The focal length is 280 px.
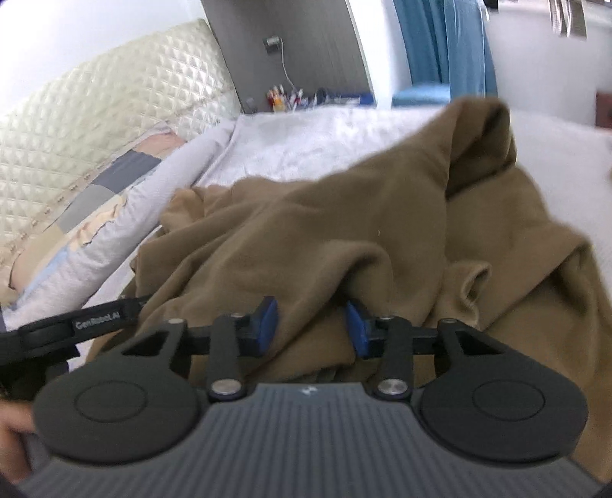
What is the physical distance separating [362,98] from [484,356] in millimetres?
1263

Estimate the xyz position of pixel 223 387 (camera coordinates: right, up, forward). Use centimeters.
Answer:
(-2.0, -3.3, 5.7)

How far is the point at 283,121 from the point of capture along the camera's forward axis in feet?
2.001

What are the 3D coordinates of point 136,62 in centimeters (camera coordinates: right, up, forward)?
(-63.3, 65.3, 72.9)

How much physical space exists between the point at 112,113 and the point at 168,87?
0.240m

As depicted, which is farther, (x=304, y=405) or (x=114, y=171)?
(x=114, y=171)

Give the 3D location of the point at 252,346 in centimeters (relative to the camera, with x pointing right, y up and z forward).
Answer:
(-1.9, -3.3, 8.6)

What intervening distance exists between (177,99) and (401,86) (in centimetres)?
115.6

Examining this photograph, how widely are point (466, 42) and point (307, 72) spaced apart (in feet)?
2.503

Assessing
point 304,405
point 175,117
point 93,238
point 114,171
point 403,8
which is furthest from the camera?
point 403,8

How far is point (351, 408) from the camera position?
5.1cm

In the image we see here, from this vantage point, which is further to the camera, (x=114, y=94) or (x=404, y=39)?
(x=404, y=39)

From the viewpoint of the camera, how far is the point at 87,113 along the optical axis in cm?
64.5

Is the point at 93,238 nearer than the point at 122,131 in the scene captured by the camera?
Yes

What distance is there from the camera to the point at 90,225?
0.405m

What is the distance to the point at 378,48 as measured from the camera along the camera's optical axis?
1137 millimetres

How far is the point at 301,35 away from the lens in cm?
109.3

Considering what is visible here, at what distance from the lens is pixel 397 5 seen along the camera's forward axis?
1.231 meters

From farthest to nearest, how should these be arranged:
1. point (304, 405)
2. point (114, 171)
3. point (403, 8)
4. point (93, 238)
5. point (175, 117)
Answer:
point (403, 8), point (175, 117), point (114, 171), point (93, 238), point (304, 405)

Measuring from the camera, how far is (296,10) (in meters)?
1.009

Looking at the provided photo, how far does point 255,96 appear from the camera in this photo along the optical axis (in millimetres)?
1186

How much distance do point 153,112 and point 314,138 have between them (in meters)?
0.709

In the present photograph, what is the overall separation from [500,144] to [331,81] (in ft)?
3.867
